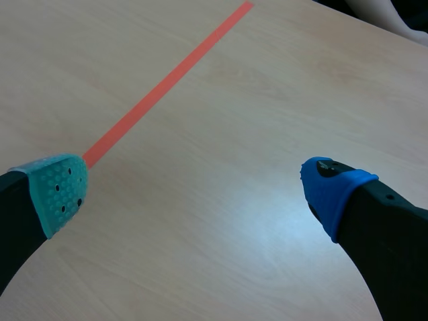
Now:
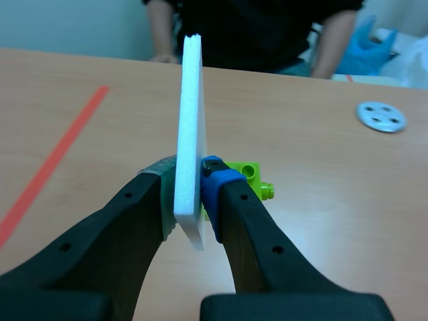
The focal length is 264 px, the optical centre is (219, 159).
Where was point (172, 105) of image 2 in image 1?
[301, 37]
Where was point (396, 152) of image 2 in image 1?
out of view
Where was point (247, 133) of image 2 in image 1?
[361, 82]
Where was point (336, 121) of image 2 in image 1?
out of view
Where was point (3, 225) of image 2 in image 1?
[163, 82]
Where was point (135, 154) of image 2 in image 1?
[264, 66]
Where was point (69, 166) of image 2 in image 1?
[212, 57]
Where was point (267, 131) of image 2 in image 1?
[379, 86]
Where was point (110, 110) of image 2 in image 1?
[249, 24]
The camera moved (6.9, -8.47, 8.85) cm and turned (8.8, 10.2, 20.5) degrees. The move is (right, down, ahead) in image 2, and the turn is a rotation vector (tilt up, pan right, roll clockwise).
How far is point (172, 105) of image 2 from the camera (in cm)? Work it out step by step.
In image 1: (301, 37)
Lens distortion: small
Corrected for the turn = (301, 37) rotated by (-8.8, -10.2, -20.5) degrees = (213, 74)
Shift in x = 213 − 172 = 41 px
Pixels from centre = 213 − 219 = -6 px
Depth = (focal length × move right − pixels from centre × move ahead) / shift = (264 × 6.9 − (-6) × 8.85) / 41 = (1821.6 − (-53.1)) / 41 = 1874.7 / 41 = 45.7 cm
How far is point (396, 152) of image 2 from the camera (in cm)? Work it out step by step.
In image 1: out of view, so can't triangulate
Depth by eye ≈ 40.8 cm
